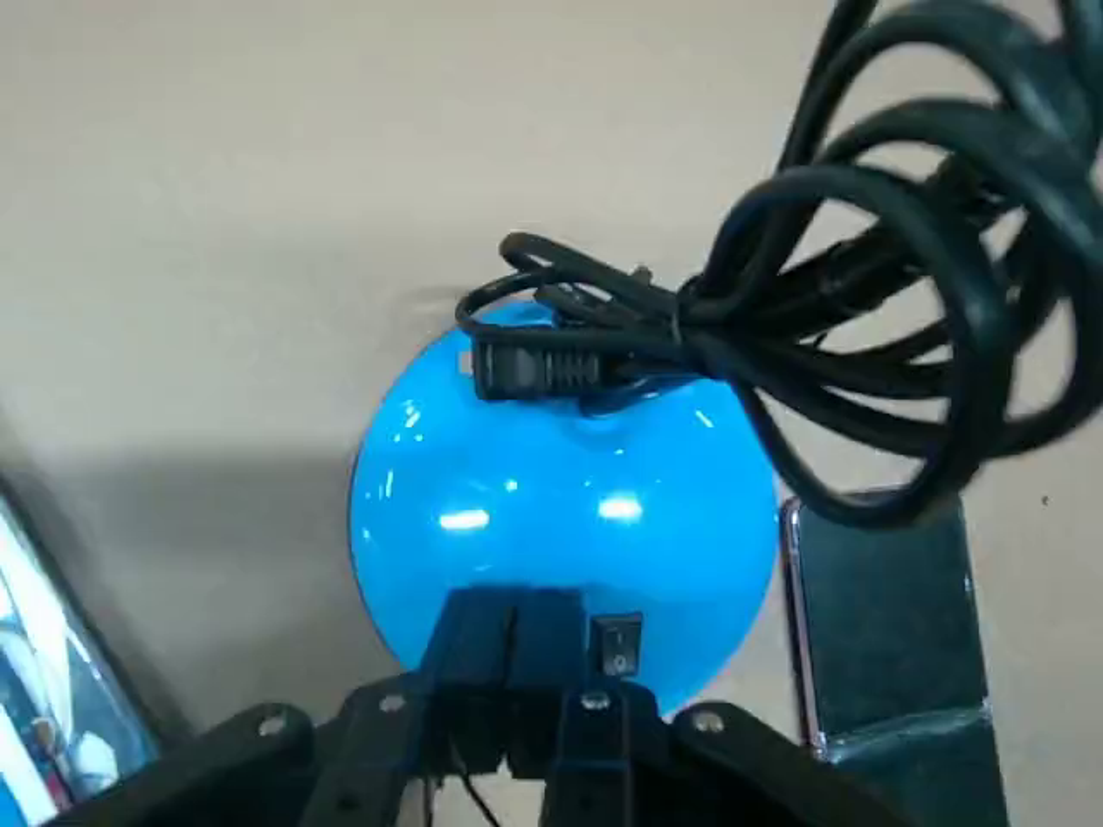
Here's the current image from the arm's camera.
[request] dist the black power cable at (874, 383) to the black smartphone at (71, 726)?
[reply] 205mm.
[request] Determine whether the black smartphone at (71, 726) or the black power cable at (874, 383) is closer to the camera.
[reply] The black power cable.
